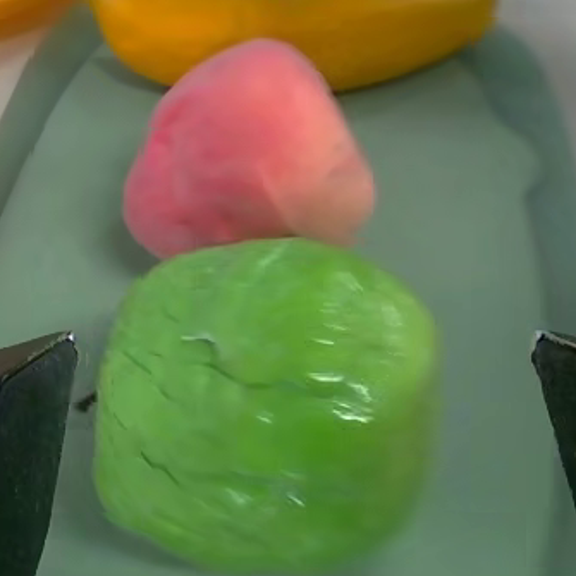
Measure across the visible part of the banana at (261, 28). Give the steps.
Real size ≈ 15.1 cm
Edge pixels: (99, 26), (484, 31)
Size in the image = √((484 - 99)² + (31 - 26)²) = 385 px
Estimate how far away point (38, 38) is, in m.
0.279
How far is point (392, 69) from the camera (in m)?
0.257
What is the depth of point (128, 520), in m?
0.134
